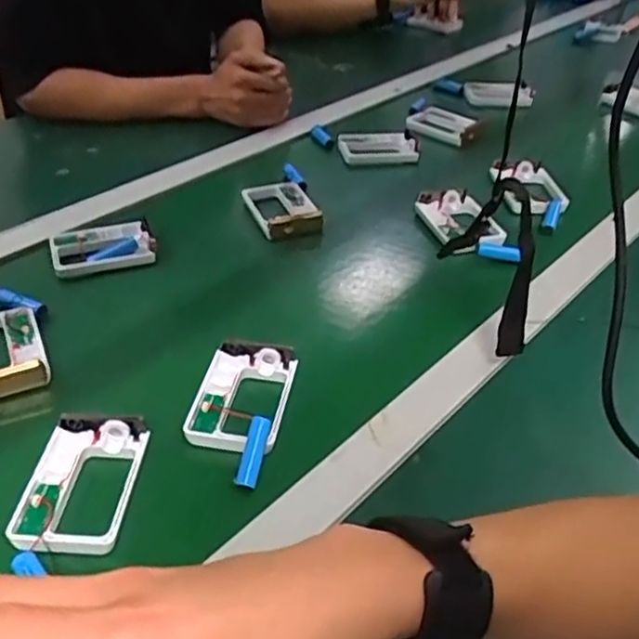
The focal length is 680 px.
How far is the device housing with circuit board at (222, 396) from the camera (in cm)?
51.7
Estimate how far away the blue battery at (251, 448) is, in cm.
46.9
